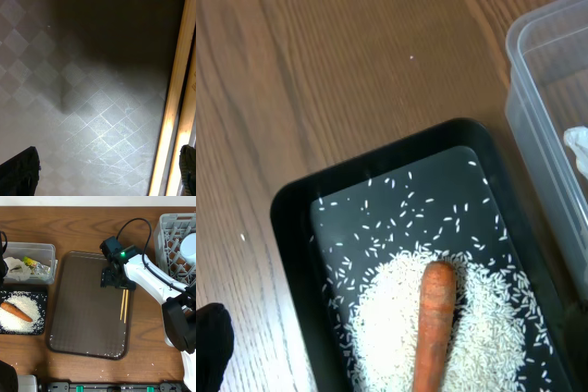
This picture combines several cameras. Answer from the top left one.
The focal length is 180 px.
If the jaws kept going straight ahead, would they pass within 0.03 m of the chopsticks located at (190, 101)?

Nope.

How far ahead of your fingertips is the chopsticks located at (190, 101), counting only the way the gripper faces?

Approx. 2 cm.

